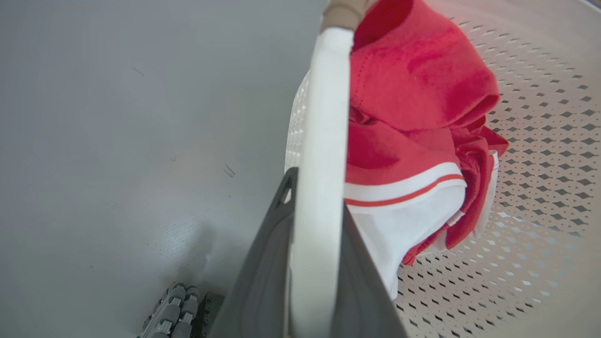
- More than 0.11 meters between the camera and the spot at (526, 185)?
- yes
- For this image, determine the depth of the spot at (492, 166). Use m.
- 0.202 meters
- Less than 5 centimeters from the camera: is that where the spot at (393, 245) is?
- no
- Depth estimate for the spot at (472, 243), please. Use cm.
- 23.2 centimeters
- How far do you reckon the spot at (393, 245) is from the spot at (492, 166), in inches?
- 6.1 inches
